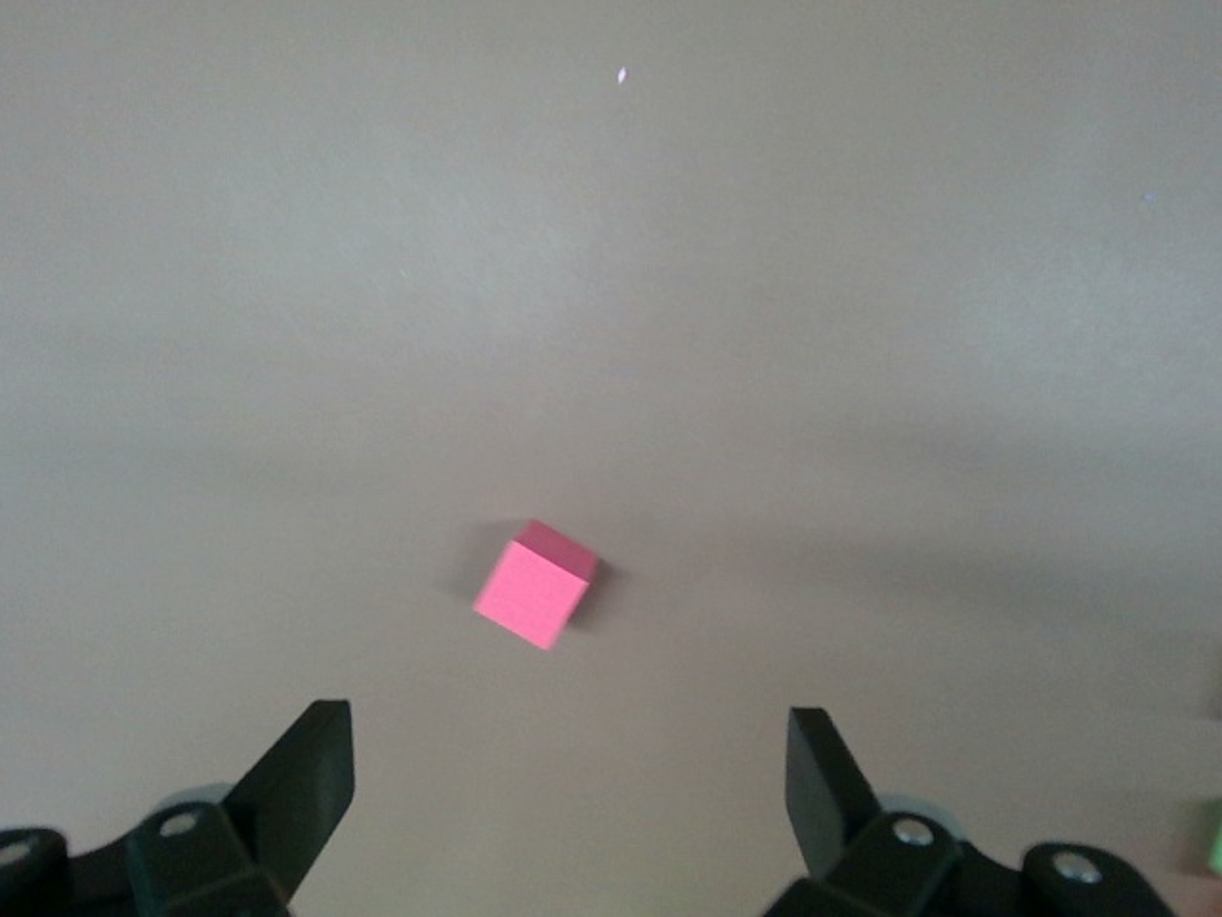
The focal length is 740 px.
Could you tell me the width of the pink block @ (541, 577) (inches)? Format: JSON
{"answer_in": 2.5}
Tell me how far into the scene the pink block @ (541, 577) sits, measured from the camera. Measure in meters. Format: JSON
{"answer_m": 0.514}
